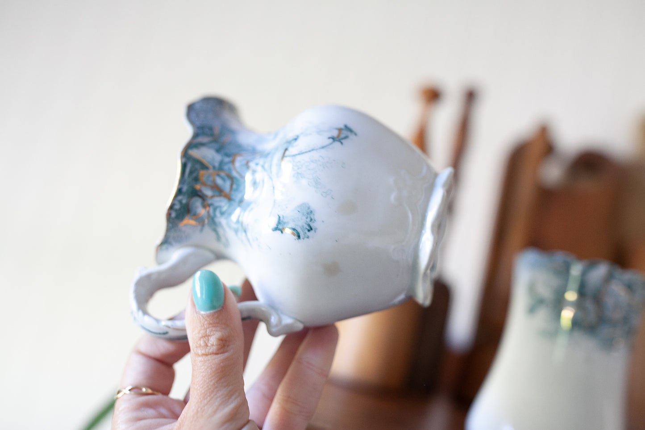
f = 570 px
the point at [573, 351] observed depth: 262 millimetres
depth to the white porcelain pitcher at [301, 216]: 204 millimetres
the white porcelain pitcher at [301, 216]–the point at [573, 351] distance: 149 millimetres
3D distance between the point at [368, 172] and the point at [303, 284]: 48 millimetres
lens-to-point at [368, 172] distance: 209 millimetres
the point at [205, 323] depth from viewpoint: 199 millimetres
